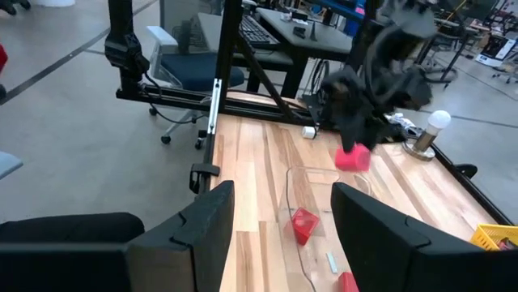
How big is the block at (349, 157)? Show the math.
Physical size ≈ 5.2 cm
Endpoints: (335, 157), (370, 157)
Size in the image = 370 - 335 = 35 px
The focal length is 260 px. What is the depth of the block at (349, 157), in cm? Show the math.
Distance = focal length × physical size / size in the image = 260 × 5.2 / 35 = 38.6 cm
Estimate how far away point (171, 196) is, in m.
1.624
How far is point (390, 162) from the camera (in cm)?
78.7
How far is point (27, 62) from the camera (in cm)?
255.4
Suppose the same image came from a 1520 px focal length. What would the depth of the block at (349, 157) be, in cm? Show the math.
Distance = focal length × physical size / size in the image = 1520 × 5.2 / 35 = 225.8 cm
